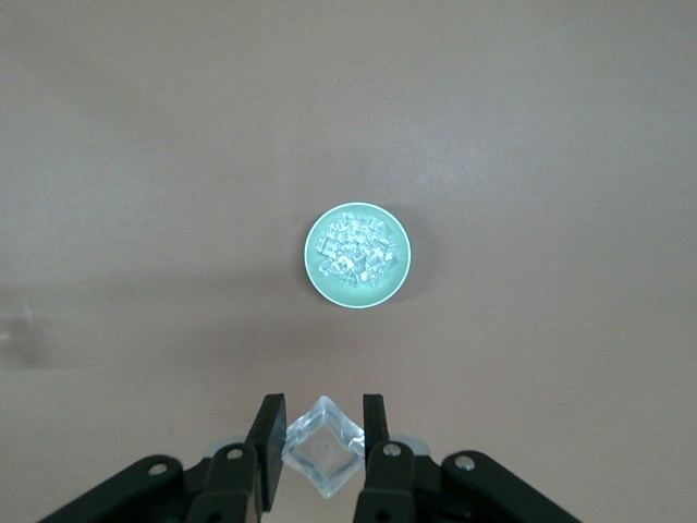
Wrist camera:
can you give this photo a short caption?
gripper holding a clear cube near a bowl
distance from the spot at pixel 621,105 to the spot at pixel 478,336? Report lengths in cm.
The Euclidean distance from the spot at pixel 621,105 to the spot at pixel 478,336 measures 35.7 cm.
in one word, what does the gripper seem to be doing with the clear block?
holding
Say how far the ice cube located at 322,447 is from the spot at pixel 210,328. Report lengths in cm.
The distance from the ice cube located at 322,447 to the spot at pixel 210,328 is 47.6 cm.
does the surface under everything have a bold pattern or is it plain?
plain, greyish beige
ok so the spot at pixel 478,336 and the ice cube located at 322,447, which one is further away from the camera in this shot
Of the spot at pixel 478,336 and the ice cube located at 322,447, the camera is farther from the spot at pixel 478,336.
